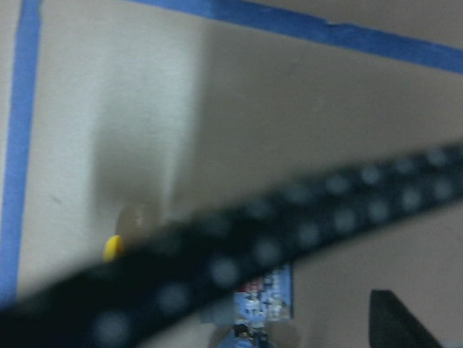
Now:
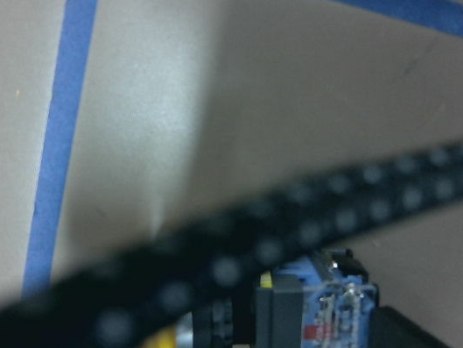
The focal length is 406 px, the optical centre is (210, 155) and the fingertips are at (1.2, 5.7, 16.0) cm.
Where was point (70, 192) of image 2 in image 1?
[30, 184]
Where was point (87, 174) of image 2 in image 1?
[44, 169]
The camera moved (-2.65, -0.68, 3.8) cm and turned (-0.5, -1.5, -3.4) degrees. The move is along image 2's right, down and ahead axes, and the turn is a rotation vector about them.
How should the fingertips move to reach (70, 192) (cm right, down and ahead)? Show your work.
Same point in image 1: (30, 184)
Lens distortion: small
With the camera's turn undone = (30, 184) rotated by (0.5, 1.5, 3.4) degrees = (41, 170)
Disparity in x = 41 - 70 = -29 px
Pixels from centre = 41 - 210 = -169 px
Depth = (focal length * move right - pixels from centre * move ahead) / disparity = (406 * (-2.65) - (-169) * 3.8) / (-29) = (-1075.9 - (-642.2)) / (-29) = -433.7 / (-29) = 15.0 cm
Right of the camera = (x - centre x) * depth / focal length = (70 - 210) * 15.0 / 406 = -5.2 cm
Down from the camera = (y - centre y) * depth / focal length = (192 - 155) * 15.0 / 406 = 1.4 cm
Offset = (right, down, depth) - fingertips = (-5.2, 1.4, 15.0) - (1.2, 5.7, 16.0) = (-6.4, -4.3, -1.0) cm
Between the fingers? no
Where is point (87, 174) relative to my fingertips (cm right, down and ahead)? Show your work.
Same point in image 1: (44, 169)
Lens distortion: small
With the camera's turn undone = (44, 169) rotated by (0.5, 1.5, 3.4) degrees = (56, 156)
Disparity in x = 56 - 87 = -31 px
Pixels from centre = 56 - 210 = -154 px
Depth = (focal length * move right - pixels from centre * move ahead) / disparity = (406 * (-2.65) - (-154) * 3.8) / (-31) = (-1075.9 - (-585.2)) / (-31) = -490.7 / (-31) = 15.8 cm
Right of the camera = (x - centre x) * depth / focal length = (87 - 210) * 15.8 / 406 = -4.8 cm
Down from the camera = (y - centre y) * depth / focal length = (174 - 155) * 15.8 / 406 = 0.7 cm
Offset = (right, down, depth) - fingertips = (-4.8, 0.7, 15.8) - (1.2, 5.7, 16.0) = (-6.0, -5.0, -0.2) cm
Between the fingers? no
